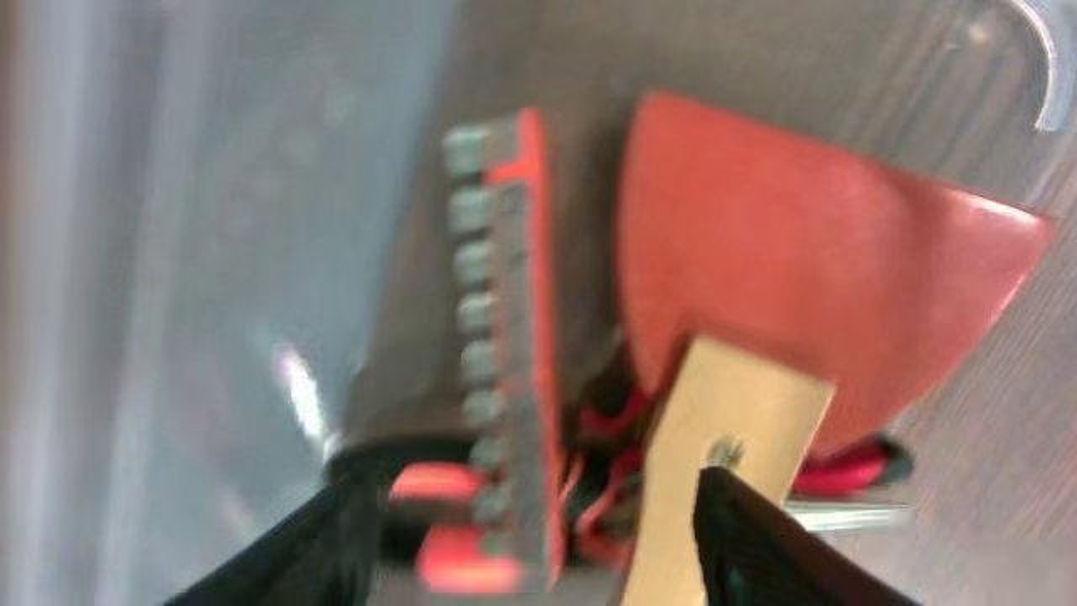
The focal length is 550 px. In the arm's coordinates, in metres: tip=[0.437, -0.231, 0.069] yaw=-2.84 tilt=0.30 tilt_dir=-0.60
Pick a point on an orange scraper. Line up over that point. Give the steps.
Orange scraper: at (791, 253)
Going straight down, the gripper lands at: (584, 363)
Offset right in the picture ≈ 0.048 m
Offset up in the picture ≈ 0.040 m
Picture right, in the arm's axes = (cos(yaw), sin(yaw)) = (cos(-2.84), sin(-2.84)) = (-0.955, -0.297)
Picture up, in the arm's axes = (-sin(yaw), cos(yaw)) = (0.297, -0.955)
Move = offset right × picture right + offset up × picture up = 0.048 × (-0.955, -0.297) + 0.040 × (0.297, -0.955) = (-0.034, -0.052) m
New position = tip + move = (0.437, -0.231) + (-0.034, -0.052) = (0.403, -0.283) m
Length of the move = √((-0.034)² + (-0.052)²) = 0.062 m
Lined up before the move (within 0.02 m)? 0.062 ≥ 0.02, so no
